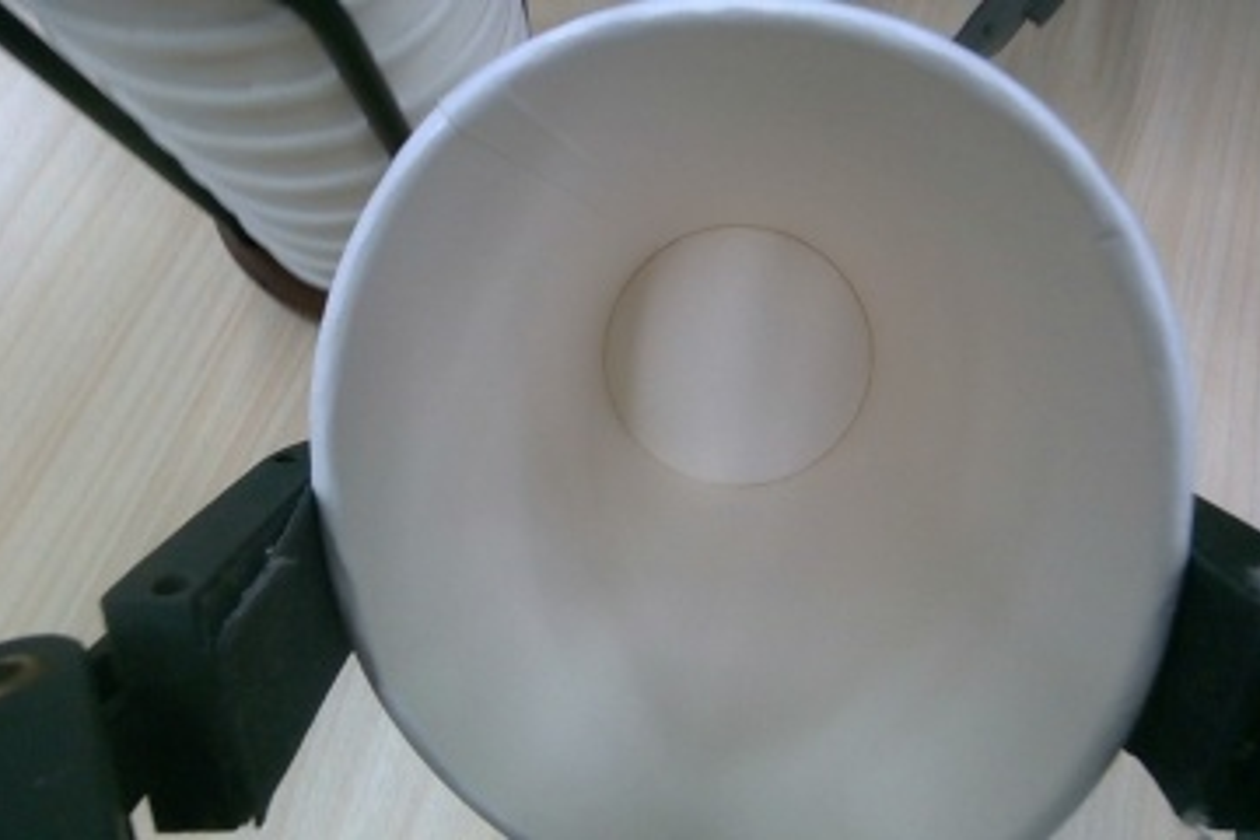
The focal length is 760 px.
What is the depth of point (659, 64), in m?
0.07
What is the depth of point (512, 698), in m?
0.09
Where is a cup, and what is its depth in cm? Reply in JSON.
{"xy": [747, 435], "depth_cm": 13.1}
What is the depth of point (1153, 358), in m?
0.07
